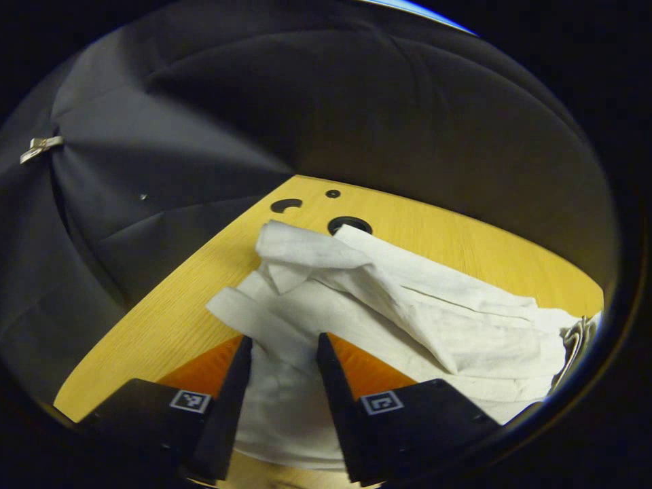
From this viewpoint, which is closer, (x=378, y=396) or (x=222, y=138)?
(x=378, y=396)

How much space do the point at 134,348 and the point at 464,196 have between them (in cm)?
41.8

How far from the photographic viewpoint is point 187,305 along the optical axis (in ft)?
0.491

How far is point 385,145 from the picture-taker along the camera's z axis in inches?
9.45

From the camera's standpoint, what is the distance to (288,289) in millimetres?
165

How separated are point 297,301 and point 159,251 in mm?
336

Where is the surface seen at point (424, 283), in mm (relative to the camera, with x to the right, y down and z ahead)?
(88, 38, 175)

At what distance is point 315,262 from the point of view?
13.5cm

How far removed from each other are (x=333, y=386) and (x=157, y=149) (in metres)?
0.400

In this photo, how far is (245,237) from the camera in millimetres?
223

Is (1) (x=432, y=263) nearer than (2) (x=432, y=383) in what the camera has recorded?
No

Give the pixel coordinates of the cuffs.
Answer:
[580, 337]

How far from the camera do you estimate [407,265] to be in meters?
0.191

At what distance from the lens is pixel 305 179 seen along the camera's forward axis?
0.332 metres

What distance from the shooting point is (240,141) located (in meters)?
0.280

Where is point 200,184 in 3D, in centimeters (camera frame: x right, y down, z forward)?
(-20.1, -11.4, 29.8)

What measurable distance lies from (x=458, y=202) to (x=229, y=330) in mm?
324
